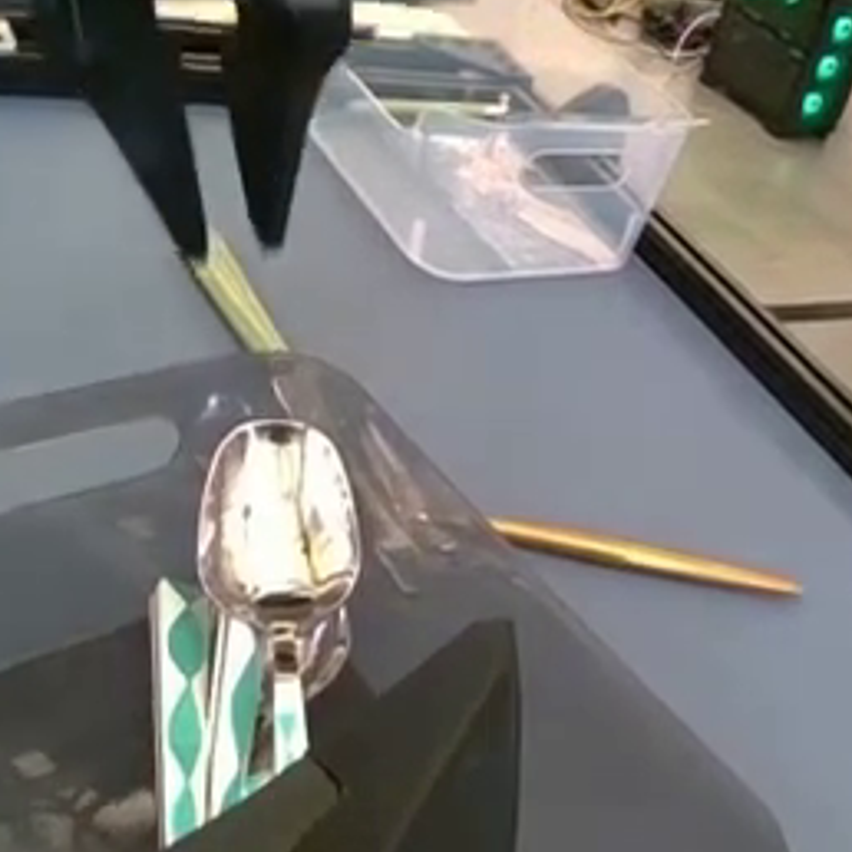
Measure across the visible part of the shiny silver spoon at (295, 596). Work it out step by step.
Real size ≈ 3.4 cm
Edge pixels: (209, 596), (348, 596)
Apparent size = 348 − 209 = 139 px
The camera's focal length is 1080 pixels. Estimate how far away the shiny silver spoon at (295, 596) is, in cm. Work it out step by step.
Depth = focal length × real size ÷ apparent size = 1080 × 3.4 ÷ 139 = 26.4 cm
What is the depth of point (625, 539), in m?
0.386
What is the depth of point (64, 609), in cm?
28.3
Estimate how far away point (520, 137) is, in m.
0.475
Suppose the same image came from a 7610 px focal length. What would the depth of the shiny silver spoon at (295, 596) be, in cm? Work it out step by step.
Depth = focal length × real size ÷ apparent size = 7610 × 3.4 ÷ 139 = 186.1 cm
